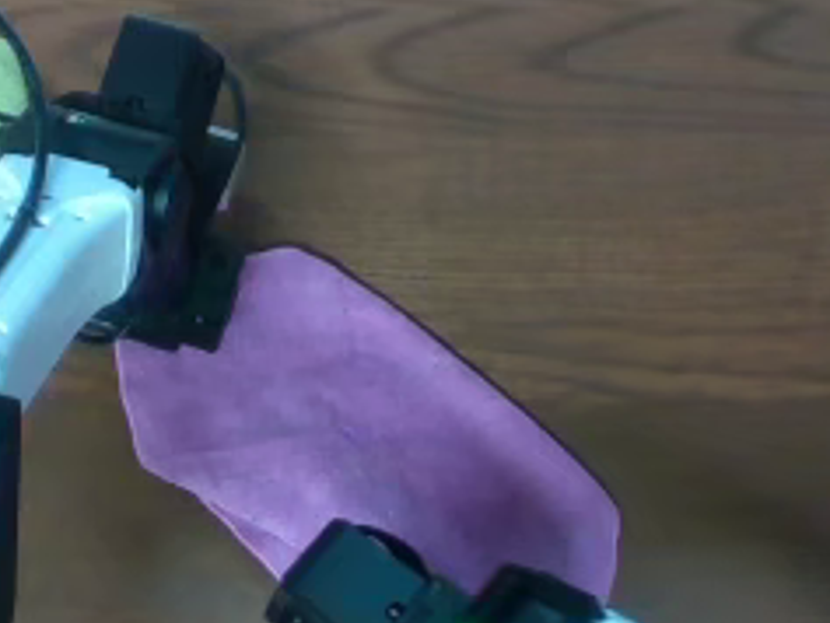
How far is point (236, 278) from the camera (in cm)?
88.5
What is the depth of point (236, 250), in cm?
88.7
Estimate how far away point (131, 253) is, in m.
0.692
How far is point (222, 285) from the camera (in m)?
0.885
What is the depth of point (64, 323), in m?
0.647
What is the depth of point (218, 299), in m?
0.884
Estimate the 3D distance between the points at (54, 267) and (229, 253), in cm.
26.9
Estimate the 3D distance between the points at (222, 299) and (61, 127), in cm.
19.3
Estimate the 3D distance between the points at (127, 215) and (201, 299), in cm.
20.7
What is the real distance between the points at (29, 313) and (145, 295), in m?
0.231
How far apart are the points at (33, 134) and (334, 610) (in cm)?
24.9
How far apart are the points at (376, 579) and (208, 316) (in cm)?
27.9
